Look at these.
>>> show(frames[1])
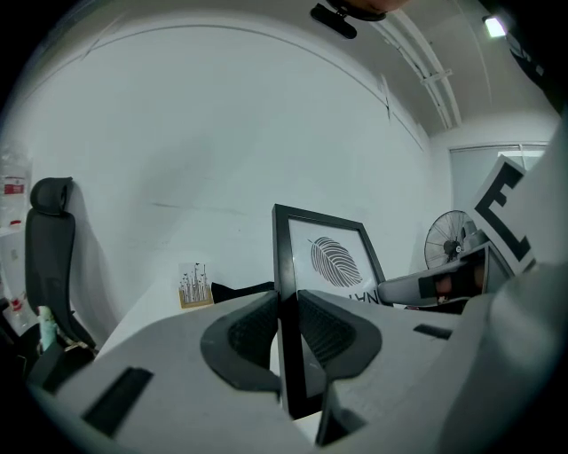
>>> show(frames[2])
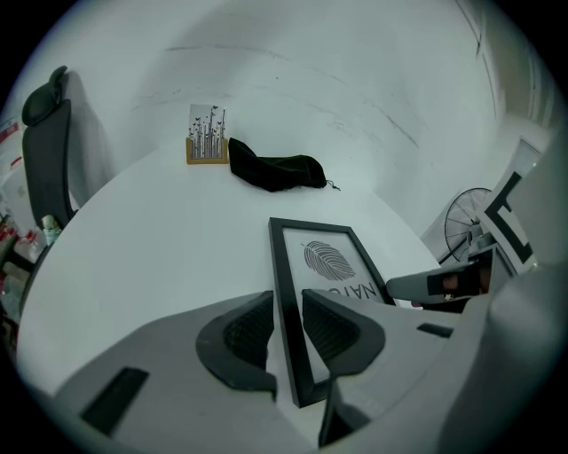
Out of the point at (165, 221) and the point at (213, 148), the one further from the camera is the point at (213, 148).
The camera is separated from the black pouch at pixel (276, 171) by 26.9 cm.
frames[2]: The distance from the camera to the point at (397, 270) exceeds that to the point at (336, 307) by 13.5 cm.
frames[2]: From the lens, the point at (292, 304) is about 11.8 cm away.
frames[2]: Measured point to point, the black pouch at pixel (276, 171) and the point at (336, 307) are 26.1 cm apart.
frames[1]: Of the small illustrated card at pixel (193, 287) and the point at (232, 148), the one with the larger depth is the point at (232, 148).
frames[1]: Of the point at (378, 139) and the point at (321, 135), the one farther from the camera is the point at (378, 139).
